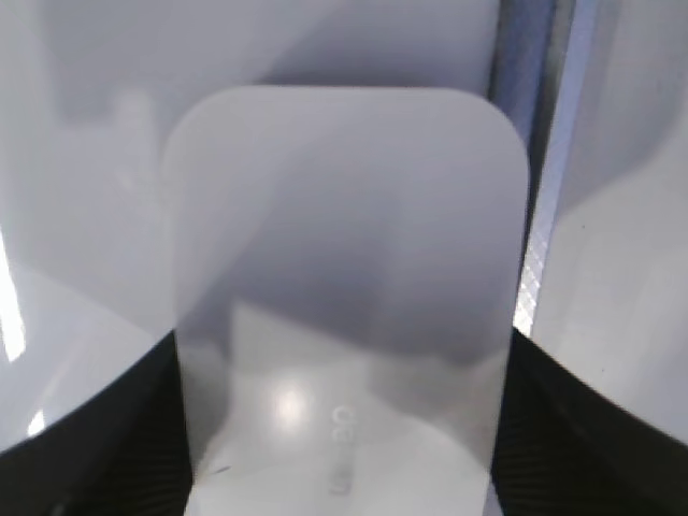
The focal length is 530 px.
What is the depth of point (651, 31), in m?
0.12
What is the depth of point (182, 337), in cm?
9.8
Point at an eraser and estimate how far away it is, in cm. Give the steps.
Pixel: (344, 238)
Edges: (177, 301), (514, 301)
Span in pixels = 514 − 177 = 337 px
Physical span ≈ 6.1 cm
Depth = focal length × physical span ÷ span in pixels = 530 × 6.1 ÷ 337 = 9.6 cm
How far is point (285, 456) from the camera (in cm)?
10.4
